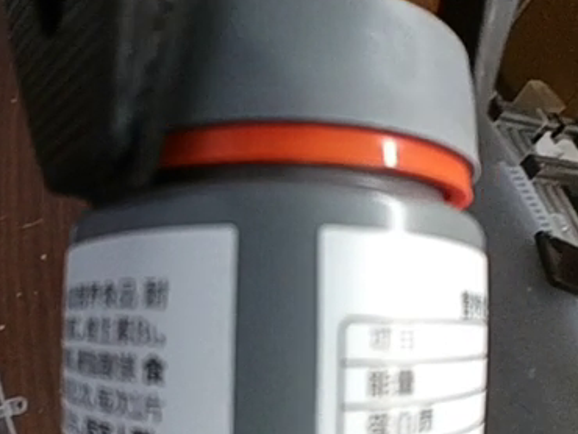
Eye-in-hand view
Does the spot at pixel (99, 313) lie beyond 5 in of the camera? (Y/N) N
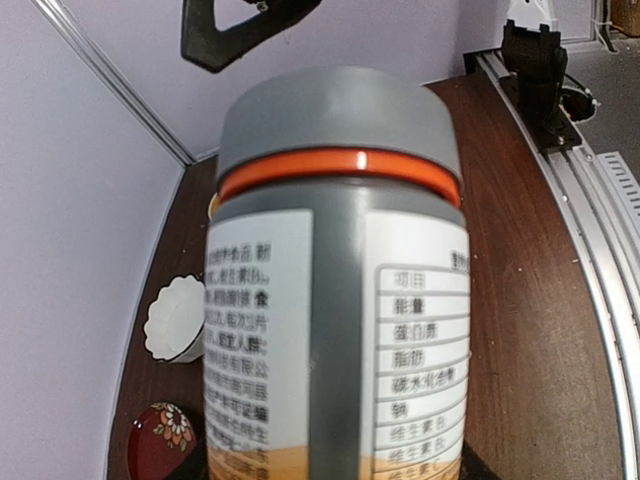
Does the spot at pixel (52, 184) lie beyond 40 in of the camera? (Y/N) N
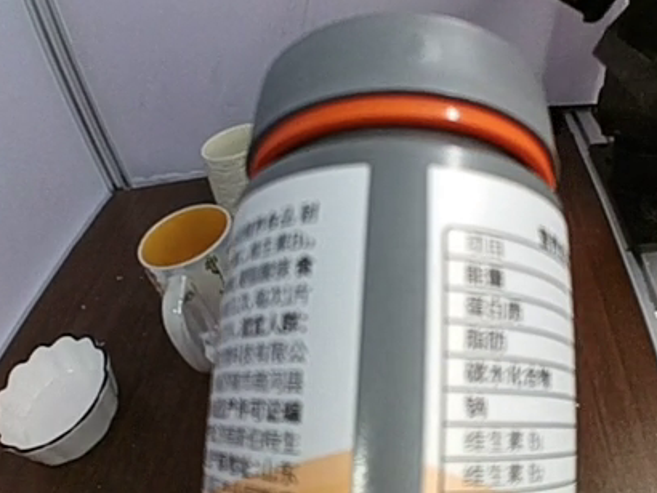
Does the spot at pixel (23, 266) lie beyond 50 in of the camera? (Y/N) N
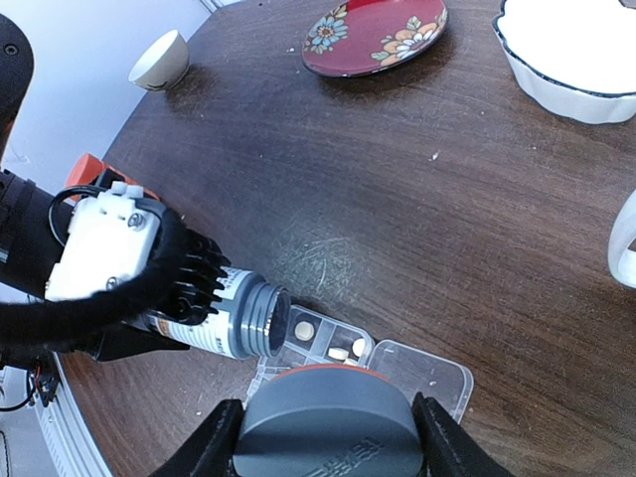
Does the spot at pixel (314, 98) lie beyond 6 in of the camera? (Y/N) Y
